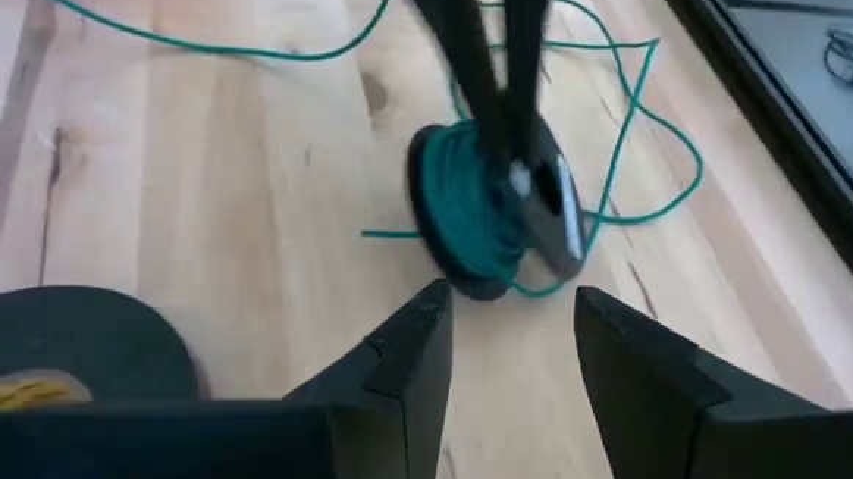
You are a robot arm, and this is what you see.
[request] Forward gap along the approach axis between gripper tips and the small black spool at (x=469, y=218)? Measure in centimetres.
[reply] Something like 5.4 cm.
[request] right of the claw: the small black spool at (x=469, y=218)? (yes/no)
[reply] No
